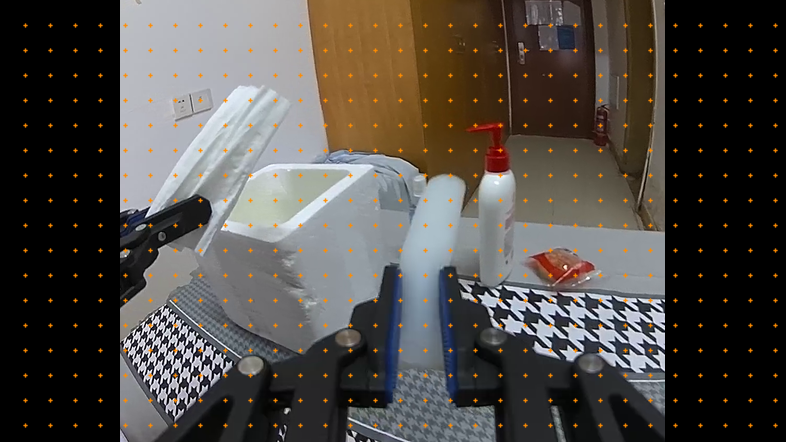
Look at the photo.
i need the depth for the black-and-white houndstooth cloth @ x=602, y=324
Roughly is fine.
~0.29 m

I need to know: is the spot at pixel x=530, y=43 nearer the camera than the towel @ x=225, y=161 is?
no

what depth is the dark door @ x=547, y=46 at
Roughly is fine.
~2.88 m

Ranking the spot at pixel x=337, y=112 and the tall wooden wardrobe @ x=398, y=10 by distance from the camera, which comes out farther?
the spot at pixel x=337, y=112

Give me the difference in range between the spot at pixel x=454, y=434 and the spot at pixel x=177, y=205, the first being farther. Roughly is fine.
~0.07 m

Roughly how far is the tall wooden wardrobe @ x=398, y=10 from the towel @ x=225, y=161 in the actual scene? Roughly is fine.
~1.36 m

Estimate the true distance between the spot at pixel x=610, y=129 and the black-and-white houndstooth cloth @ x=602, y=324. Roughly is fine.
~3.33 m

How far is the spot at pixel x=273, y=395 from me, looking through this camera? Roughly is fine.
~0.07 m

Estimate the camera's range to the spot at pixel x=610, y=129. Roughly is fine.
~2.70 m

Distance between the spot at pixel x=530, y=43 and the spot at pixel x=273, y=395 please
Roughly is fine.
~3.86 m

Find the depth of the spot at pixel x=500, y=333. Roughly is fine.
~0.08 m

